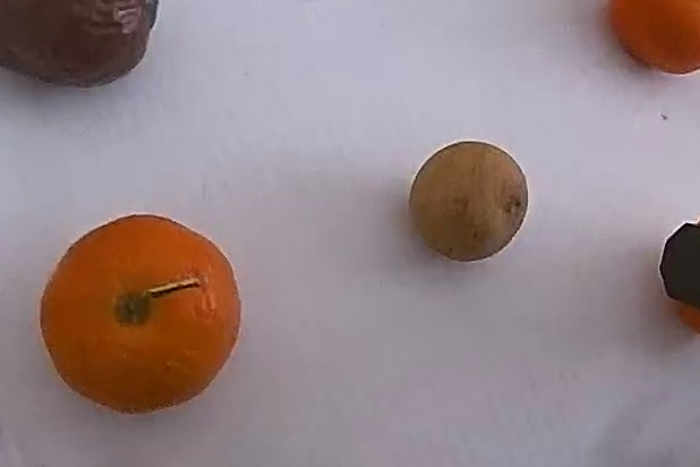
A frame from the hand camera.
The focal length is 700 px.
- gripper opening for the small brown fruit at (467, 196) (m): 0.026
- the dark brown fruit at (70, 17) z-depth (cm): 13.3
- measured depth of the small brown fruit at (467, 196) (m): 0.138
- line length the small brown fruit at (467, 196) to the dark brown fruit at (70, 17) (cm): 9.1
